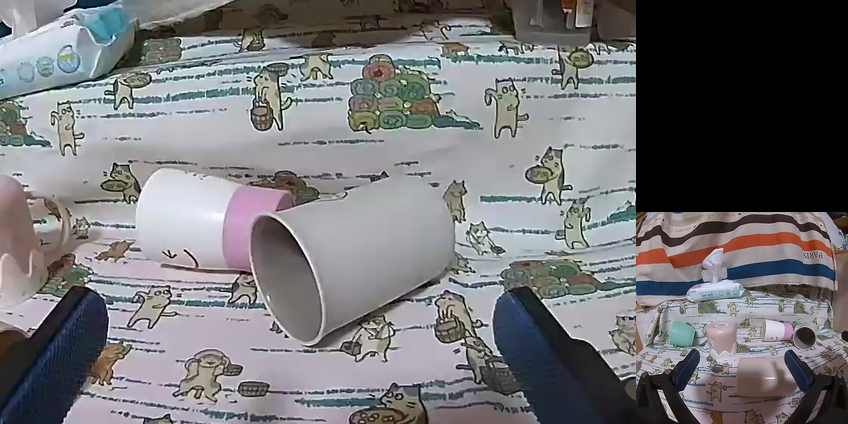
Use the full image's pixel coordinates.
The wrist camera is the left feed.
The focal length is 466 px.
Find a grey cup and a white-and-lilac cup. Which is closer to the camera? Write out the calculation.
Grey cup: at (349, 257), depth ≈ 24.1 cm
White-and-lilac cup: at (205, 220), depth ≈ 32.5 cm
Compare the depths: 24.1 < 32.5
Closer to the camera: grey cup
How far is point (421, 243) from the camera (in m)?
0.271
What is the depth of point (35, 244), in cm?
34.1
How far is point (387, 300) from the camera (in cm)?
26.4
